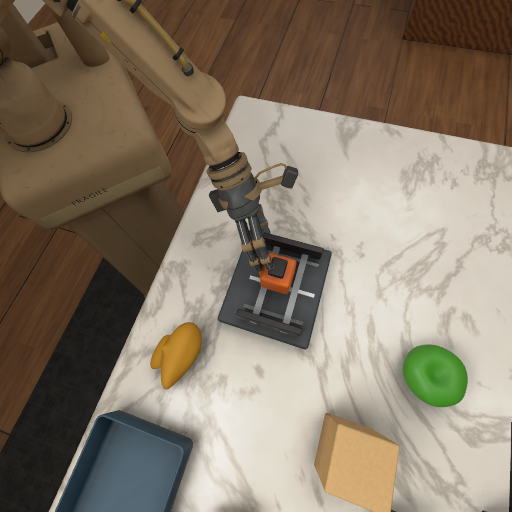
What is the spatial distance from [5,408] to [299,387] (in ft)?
5.404

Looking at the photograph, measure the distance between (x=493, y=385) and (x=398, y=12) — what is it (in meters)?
2.799

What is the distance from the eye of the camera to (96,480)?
0.447m

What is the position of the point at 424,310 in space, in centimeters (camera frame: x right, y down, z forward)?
(29.0, 9.4, 51.1)

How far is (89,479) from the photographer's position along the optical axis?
44.8 cm

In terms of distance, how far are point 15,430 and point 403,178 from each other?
1.854m

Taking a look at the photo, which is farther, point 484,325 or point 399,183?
point 399,183

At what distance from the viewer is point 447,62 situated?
2033 millimetres

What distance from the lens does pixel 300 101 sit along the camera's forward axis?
1986mm

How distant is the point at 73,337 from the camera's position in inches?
58.80

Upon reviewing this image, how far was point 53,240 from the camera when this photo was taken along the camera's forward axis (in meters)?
1.720

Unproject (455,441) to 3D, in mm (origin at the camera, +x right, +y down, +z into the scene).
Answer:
(296, 276, 441)

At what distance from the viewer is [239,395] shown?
48.1cm

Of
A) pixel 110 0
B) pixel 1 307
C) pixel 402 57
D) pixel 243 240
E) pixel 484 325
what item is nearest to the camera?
pixel 110 0

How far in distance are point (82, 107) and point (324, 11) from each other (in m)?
2.531

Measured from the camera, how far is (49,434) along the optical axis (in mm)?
1343

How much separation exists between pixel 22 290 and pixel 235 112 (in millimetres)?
1621

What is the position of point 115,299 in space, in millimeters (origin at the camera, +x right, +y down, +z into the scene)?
(-734, 227, 1551)

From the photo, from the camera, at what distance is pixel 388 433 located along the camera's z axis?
45.0 centimetres

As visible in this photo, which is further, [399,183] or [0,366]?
[0,366]

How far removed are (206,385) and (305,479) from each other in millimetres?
199

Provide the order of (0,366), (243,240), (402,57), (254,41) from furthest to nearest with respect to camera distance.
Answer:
1. (254,41)
2. (402,57)
3. (0,366)
4. (243,240)

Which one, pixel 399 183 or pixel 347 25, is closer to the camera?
pixel 399 183
